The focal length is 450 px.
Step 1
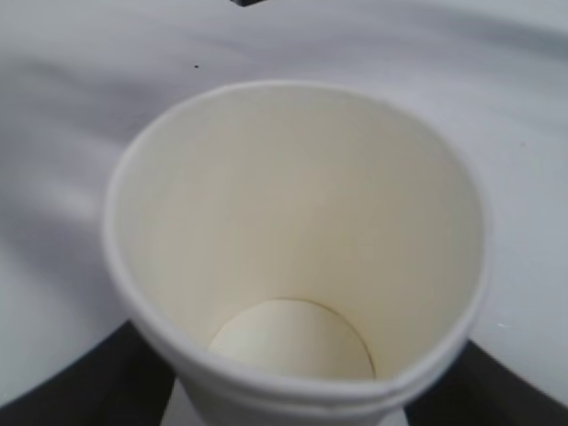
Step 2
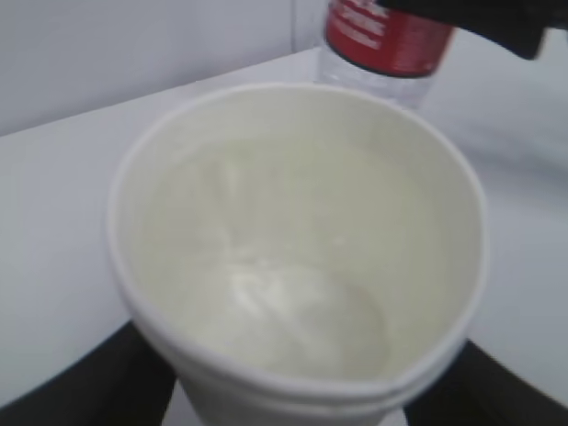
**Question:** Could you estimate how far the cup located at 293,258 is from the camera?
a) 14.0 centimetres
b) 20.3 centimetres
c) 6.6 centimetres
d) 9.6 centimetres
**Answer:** a

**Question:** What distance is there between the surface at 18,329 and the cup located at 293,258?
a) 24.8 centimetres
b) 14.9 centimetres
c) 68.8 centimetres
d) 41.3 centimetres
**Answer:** b

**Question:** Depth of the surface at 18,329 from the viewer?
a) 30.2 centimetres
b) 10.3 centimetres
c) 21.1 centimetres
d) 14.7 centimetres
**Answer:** c

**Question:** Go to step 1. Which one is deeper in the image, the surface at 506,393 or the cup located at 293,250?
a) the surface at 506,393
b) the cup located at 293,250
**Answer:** b

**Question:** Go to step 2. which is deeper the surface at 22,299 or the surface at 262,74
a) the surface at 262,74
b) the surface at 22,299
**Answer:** a

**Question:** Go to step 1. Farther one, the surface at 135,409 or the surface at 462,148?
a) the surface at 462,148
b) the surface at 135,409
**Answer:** a

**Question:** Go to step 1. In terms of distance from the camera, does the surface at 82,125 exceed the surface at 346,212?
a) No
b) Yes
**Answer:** b

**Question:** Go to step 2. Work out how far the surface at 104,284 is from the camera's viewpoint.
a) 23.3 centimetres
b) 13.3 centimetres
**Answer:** a

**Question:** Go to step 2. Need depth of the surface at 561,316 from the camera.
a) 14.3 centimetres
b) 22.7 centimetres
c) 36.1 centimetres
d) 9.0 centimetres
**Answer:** b

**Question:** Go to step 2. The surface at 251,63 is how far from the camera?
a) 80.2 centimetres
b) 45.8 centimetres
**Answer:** b

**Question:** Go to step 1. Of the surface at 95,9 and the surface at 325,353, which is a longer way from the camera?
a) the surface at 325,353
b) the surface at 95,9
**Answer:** b

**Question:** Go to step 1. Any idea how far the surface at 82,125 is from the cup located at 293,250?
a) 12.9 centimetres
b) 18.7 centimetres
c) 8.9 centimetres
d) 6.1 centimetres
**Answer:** b

